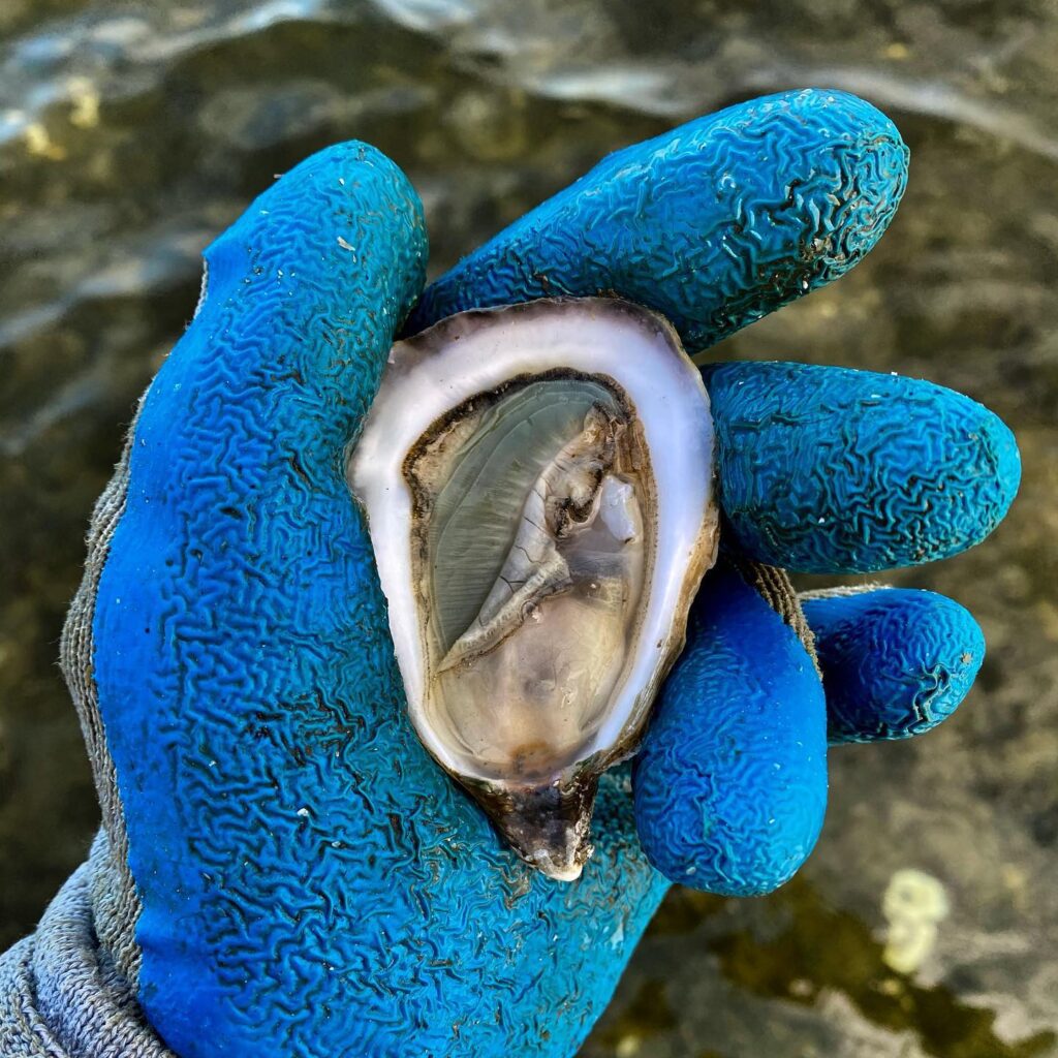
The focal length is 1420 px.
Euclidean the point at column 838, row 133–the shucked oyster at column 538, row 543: 7.5 cm
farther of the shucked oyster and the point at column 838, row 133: the shucked oyster
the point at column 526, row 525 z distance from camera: 21.3 cm
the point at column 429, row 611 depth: 20.8 cm
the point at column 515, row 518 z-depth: 21.4 cm
